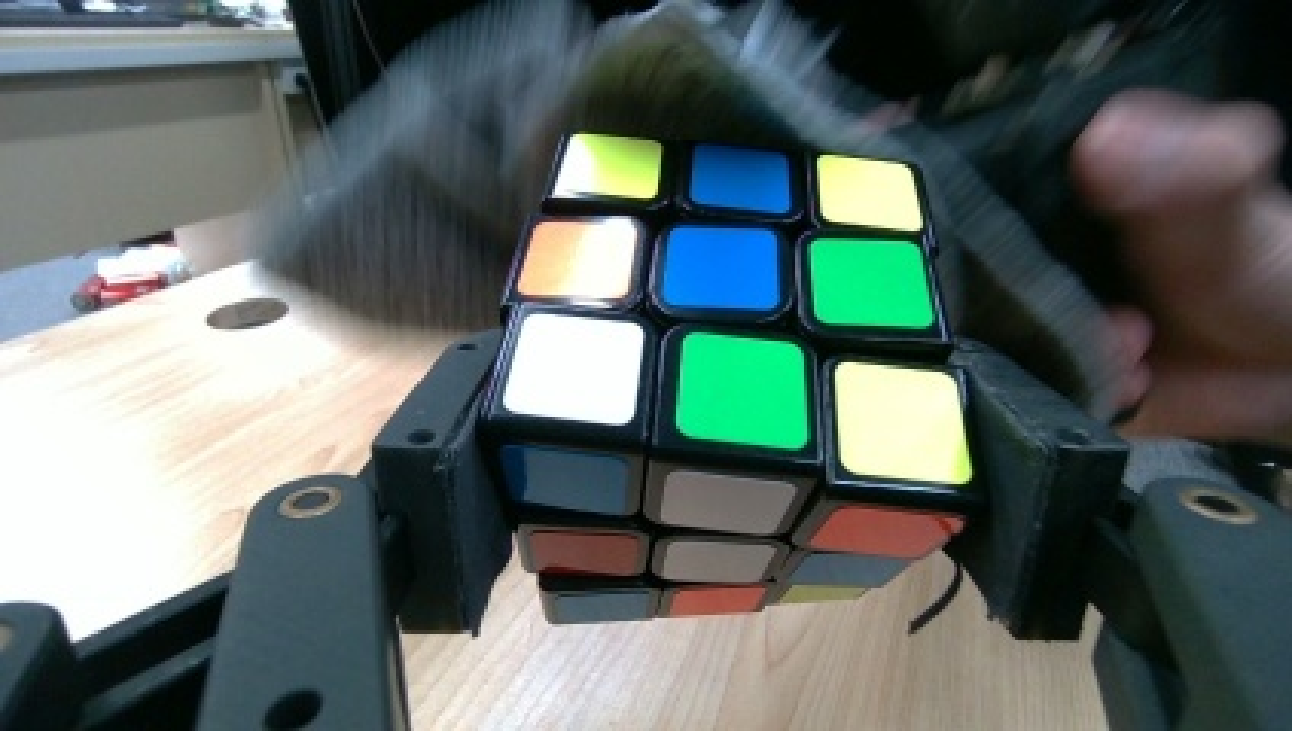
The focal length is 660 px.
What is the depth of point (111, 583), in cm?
24.1
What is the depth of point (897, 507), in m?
0.078
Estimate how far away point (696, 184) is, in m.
0.103
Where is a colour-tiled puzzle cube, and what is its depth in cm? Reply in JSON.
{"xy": [723, 418], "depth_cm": 7.9}
